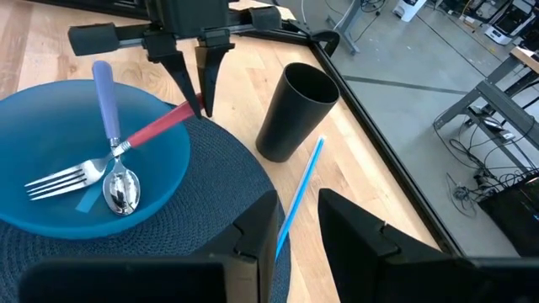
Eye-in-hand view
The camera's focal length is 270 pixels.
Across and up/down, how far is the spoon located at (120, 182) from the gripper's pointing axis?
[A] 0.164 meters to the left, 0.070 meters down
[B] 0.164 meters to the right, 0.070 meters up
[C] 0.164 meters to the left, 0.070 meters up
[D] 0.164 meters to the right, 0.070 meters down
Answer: [A]
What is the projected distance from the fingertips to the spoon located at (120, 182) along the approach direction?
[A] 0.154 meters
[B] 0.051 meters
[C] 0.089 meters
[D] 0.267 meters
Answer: [A]
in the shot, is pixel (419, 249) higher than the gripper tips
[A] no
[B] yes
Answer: [A]
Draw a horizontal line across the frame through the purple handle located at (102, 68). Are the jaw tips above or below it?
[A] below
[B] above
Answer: [A]
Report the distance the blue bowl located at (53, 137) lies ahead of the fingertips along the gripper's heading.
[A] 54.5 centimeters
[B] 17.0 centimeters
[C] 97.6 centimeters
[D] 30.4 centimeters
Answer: [B]
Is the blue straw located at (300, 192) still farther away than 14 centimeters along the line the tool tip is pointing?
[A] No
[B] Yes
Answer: [B]
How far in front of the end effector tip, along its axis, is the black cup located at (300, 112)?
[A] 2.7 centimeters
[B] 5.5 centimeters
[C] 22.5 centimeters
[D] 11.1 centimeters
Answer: [C]
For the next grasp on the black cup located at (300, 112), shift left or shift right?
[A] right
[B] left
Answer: [A]
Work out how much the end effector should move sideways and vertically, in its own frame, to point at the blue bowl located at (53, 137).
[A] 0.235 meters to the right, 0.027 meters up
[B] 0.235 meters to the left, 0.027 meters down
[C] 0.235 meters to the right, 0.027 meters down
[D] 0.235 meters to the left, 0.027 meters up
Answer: [B]
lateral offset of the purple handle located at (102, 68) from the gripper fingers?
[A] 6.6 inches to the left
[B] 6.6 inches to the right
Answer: [A]
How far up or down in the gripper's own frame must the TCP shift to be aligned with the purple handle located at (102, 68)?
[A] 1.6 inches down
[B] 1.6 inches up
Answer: [B]
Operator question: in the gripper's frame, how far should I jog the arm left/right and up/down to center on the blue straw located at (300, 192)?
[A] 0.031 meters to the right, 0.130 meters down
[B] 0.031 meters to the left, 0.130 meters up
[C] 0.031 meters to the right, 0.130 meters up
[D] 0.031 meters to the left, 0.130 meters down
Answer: [A]
